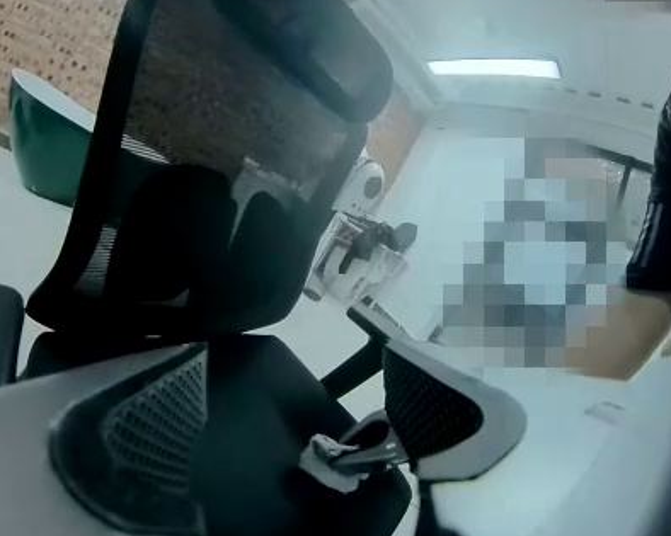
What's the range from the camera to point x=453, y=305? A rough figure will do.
About 266 centimeters
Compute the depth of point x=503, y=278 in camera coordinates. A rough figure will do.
About 245 centimeters
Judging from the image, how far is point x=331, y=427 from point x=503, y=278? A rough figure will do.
About 264 centimeters
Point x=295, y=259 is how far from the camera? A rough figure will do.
About 51 centimeters
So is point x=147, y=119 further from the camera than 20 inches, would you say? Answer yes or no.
No
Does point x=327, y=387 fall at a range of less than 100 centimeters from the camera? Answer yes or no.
Yes
